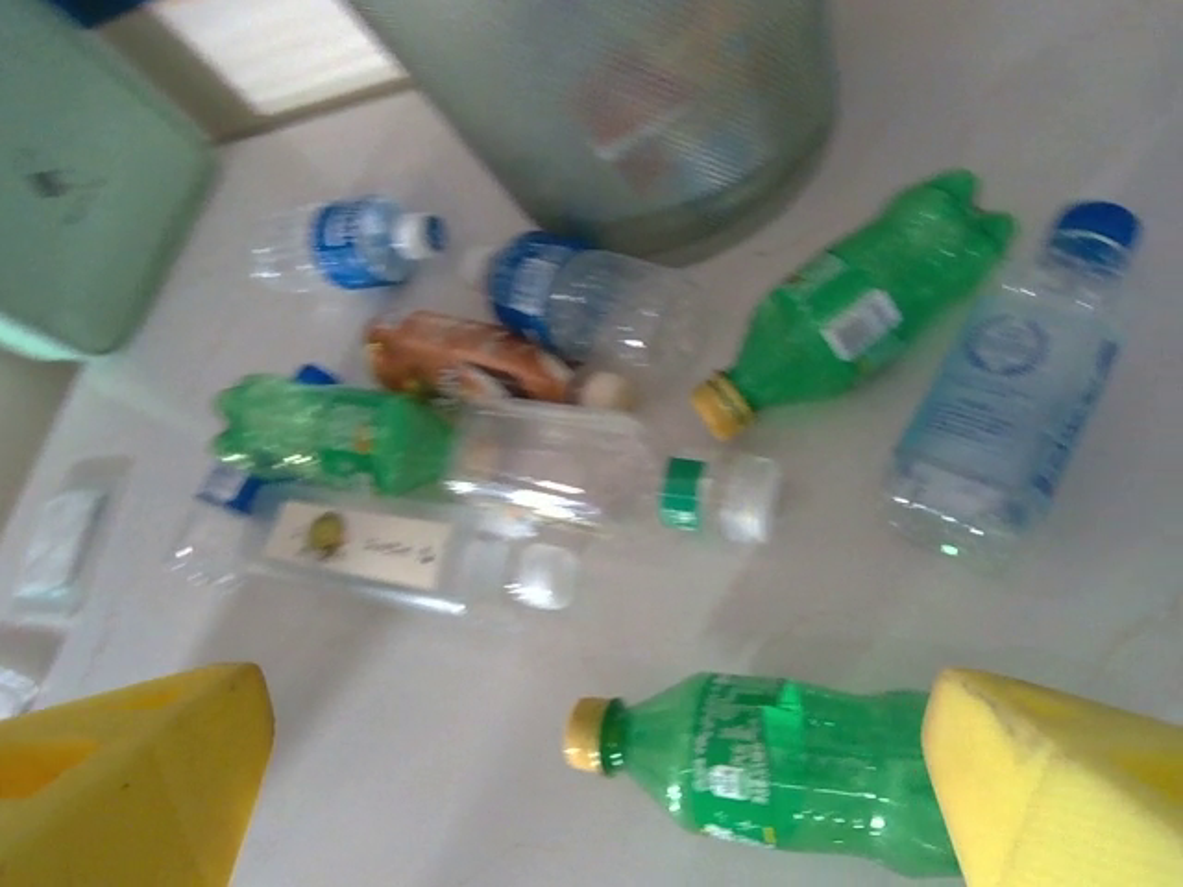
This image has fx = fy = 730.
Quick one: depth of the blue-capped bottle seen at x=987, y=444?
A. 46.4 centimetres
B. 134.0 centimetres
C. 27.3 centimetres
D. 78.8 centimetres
C.

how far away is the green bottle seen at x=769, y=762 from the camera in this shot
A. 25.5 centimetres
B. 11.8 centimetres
A.

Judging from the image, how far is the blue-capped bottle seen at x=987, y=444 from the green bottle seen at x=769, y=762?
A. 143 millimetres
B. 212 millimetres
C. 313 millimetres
A.

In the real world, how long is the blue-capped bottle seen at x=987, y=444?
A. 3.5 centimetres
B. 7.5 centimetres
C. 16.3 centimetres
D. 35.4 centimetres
C.

